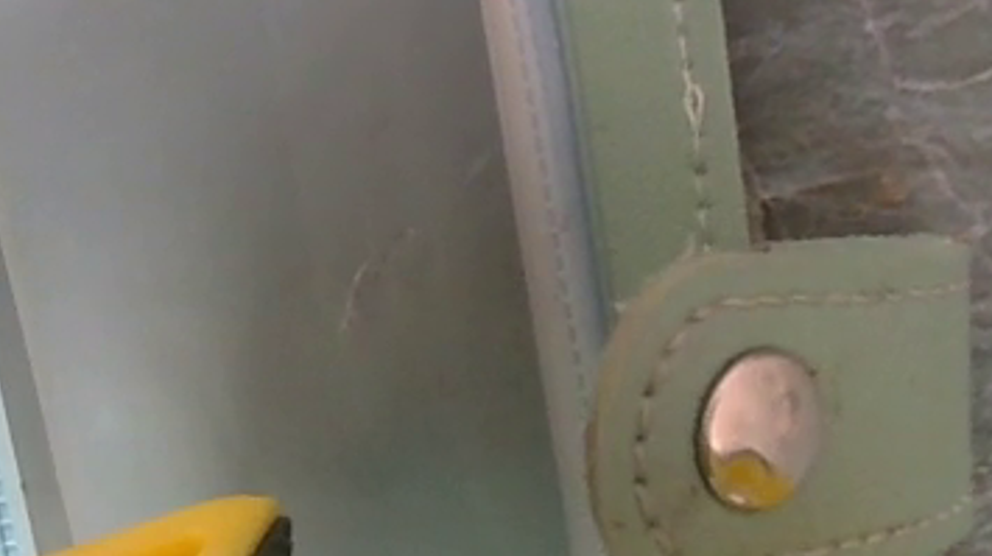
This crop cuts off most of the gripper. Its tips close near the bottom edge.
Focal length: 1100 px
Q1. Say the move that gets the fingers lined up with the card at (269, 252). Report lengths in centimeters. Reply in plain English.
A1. You'd go 1.7cm to the left and 1.9cm up.

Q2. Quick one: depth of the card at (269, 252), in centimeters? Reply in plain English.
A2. The depth is 10.0cm.

